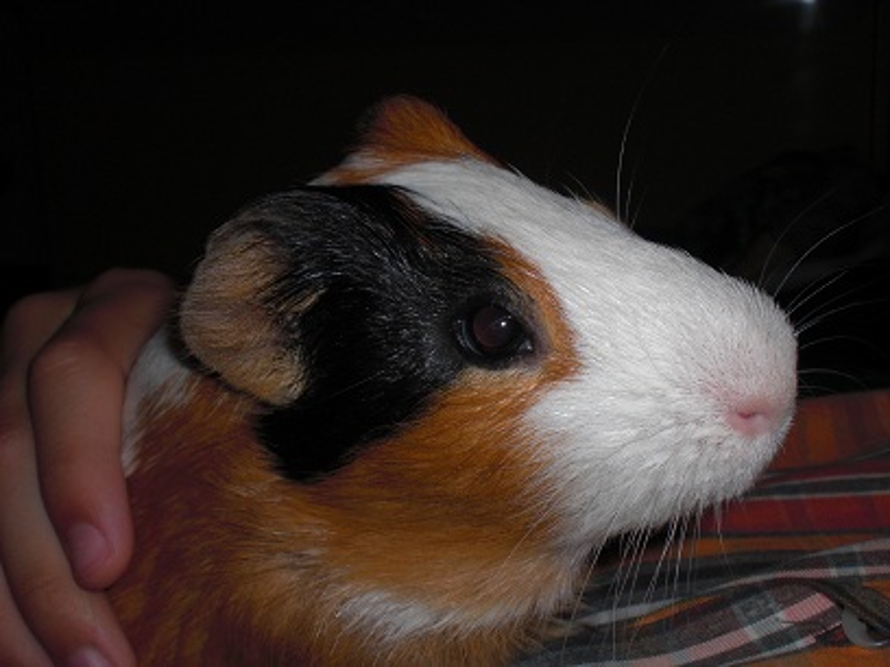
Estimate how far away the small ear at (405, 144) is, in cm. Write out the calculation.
Opposite edges: (314, 181), (490, 158)
Actual size ≈ 3.3 cm
Apparent size = √((490 - 314)² + (181 - 158)²) = 177 px
Focal length ≈ 1310 px
Depth = focal length × actual size / apparent size = 1310 × 3.3 / 177 = 24.4 cm
